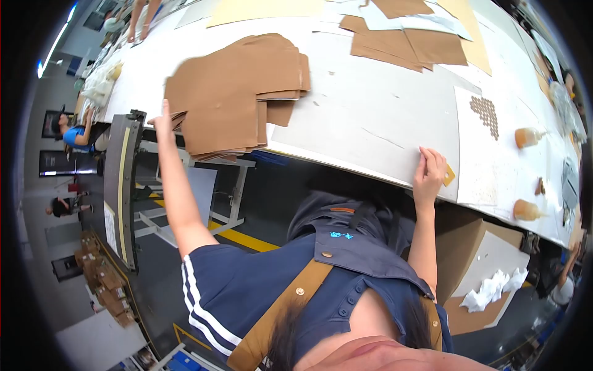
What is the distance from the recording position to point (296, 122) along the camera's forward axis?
0.44 meters

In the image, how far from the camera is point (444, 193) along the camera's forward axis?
38.0cm

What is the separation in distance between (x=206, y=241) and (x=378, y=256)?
301 millimetres

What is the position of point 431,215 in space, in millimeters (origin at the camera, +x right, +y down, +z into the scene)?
(290, 71, 367)

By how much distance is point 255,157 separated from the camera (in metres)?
1.16

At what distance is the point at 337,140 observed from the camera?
427 millimetres

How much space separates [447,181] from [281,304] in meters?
0.45

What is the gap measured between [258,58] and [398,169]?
0.45m

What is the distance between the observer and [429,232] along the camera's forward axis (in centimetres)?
36.6

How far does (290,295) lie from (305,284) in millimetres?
26

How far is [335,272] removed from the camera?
0.24 m

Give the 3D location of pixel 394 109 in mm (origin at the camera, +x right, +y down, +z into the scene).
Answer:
(214, -180, 400)

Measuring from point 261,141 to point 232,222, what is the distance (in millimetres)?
824

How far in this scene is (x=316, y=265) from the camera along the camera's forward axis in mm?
242

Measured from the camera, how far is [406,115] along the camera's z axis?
39.5cm

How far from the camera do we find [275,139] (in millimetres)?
454

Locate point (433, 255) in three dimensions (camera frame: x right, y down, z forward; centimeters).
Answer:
(31.1, 17.4, 36.4)
